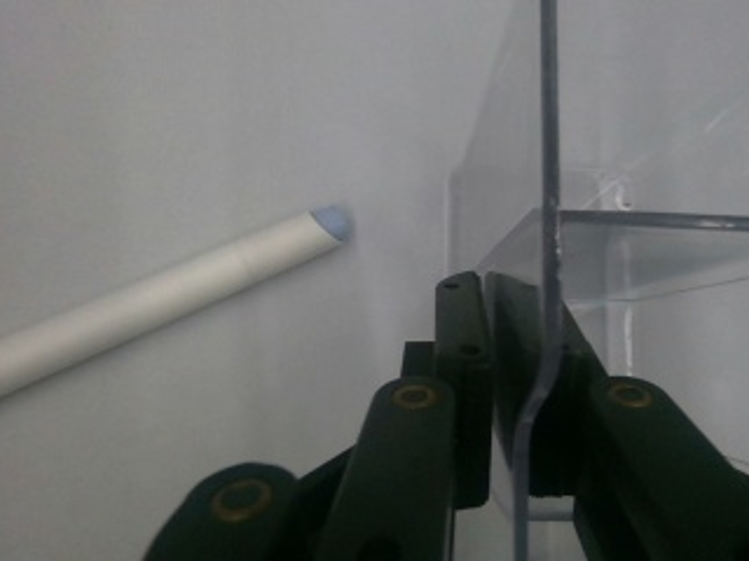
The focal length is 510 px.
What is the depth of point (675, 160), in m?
0.194
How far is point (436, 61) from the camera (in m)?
0.171
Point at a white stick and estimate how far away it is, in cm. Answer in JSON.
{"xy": [43, 349], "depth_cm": 12.1}
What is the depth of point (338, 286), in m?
0.151
